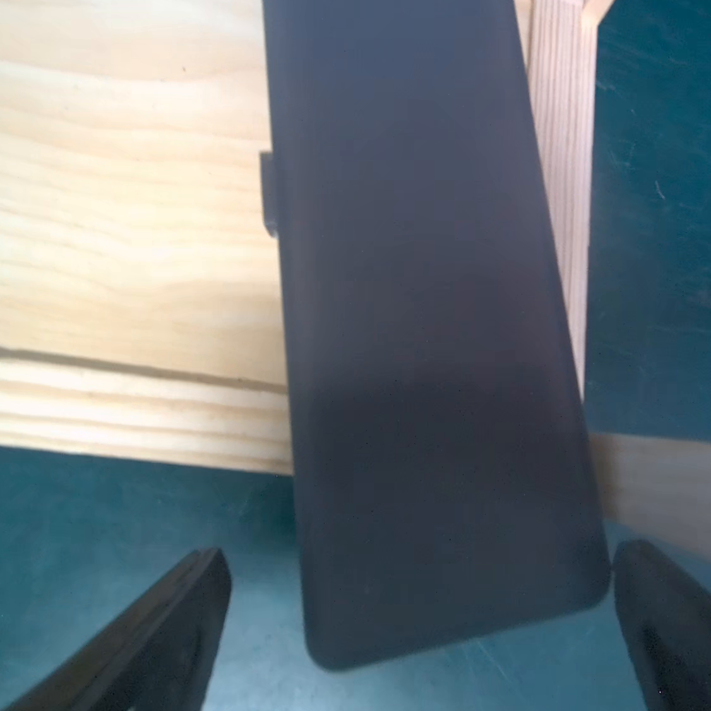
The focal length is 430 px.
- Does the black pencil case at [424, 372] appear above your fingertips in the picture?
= yes
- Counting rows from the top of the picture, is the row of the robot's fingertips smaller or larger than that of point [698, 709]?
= smaller
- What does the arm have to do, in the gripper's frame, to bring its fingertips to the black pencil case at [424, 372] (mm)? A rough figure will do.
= 2 right / 34 up / 28 forward
